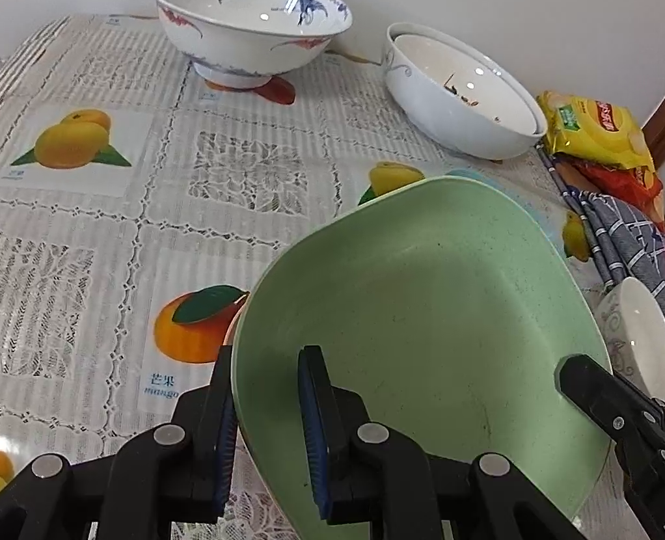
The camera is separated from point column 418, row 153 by 35 centimeters.
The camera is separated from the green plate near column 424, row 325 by 16 centimeters.
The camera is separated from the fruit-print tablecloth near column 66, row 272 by 18 centimeters.
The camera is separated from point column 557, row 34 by 43 centimeters.
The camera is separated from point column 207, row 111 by 29 centimeters.
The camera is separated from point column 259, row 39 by 24 centimeters.
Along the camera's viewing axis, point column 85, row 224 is 20 centimeters out.
